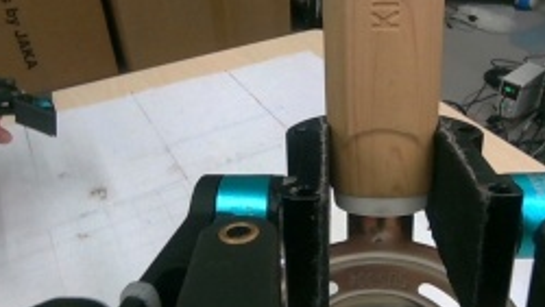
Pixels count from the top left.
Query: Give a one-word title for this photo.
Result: Gripping
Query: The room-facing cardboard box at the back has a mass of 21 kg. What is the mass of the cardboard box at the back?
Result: The cardboard box at the back has a mass of 21 kg.
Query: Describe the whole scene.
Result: Black gripper fingers with shiny teal parts hold a wooden handle attached to a round metal piece with slots. Below is a light table covered with white, slightly stained sheets, with another black and teal device at the left edge. Cardboard boxes stand behind the table, and cables and a small electronic box are on the right.
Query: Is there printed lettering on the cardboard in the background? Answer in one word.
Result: Yes
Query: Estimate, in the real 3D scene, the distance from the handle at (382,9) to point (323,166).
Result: around 3.2 cm
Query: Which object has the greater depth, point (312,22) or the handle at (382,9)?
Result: point (312,22)
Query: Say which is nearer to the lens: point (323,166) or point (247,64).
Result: point (323,166)
